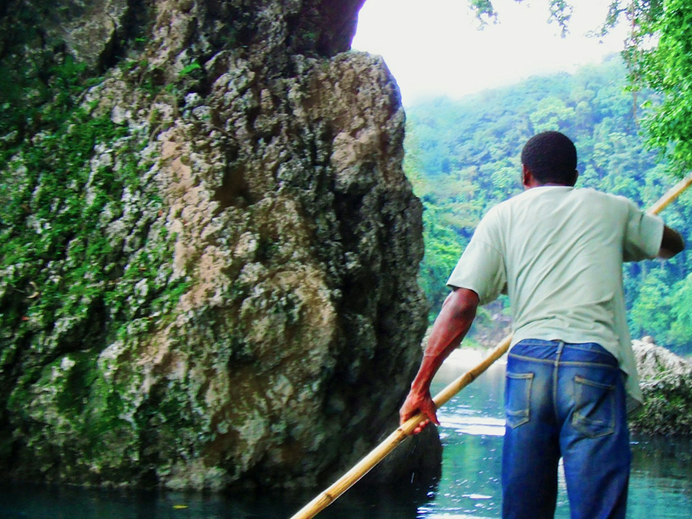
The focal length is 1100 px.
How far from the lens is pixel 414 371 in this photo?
14.1 meters

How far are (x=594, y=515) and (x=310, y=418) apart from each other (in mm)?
8360

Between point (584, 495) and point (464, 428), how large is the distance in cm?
1927

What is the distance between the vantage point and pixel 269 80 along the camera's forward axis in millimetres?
13352

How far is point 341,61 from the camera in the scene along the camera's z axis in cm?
1370

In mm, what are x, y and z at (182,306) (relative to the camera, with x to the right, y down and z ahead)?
(-1697, 505, 11741)

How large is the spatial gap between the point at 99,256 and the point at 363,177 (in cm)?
316

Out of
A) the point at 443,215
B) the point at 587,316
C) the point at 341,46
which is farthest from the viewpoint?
the point at 443,215

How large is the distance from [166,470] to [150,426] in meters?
0.51

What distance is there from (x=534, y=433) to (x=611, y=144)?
72.9m

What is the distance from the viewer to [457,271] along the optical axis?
13.0 ft

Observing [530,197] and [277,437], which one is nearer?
[530,197]

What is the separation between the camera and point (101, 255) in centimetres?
1235

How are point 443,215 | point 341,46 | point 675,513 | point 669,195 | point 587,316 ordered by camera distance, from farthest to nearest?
point 443,215
point 341,46
point 675,513
point 669,195
point 587,316

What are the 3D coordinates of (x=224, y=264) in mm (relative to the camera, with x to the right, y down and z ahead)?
(-1269, 64, 11840)

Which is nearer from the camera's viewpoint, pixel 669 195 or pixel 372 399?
pixel 669 195

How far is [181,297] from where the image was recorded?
38.6 ft

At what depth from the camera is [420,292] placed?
1340cm

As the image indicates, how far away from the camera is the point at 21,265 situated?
486 inches

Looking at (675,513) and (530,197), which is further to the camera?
(675,513)

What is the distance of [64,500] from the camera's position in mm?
11026

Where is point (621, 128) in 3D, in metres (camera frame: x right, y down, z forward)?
(19.30, -9.11, 76.12)

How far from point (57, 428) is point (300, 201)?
141 inches
